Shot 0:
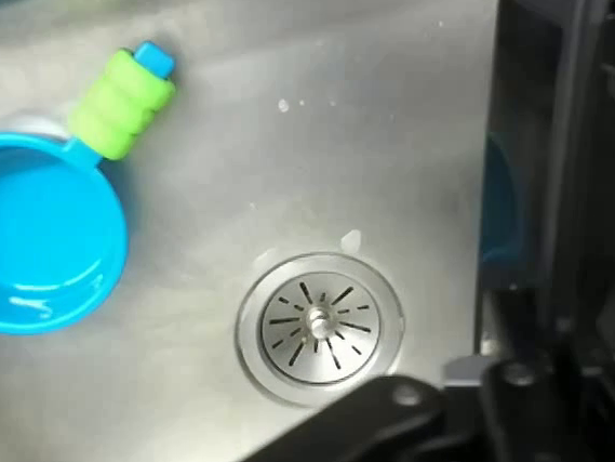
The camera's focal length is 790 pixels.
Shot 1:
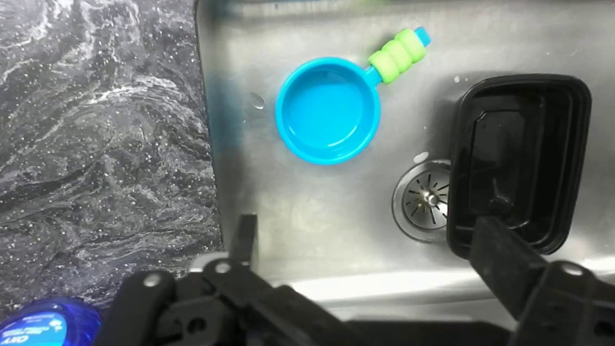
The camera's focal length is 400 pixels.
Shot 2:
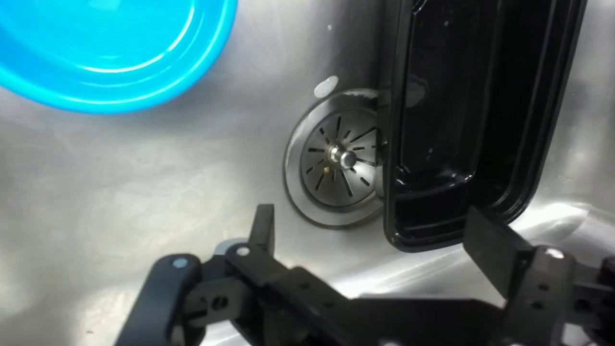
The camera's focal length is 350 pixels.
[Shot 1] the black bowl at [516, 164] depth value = 52.4 cm
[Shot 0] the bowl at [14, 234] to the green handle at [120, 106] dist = 12.2 cm
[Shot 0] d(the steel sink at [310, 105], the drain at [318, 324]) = 15.0 cm
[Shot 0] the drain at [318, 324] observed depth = 54.7 cm
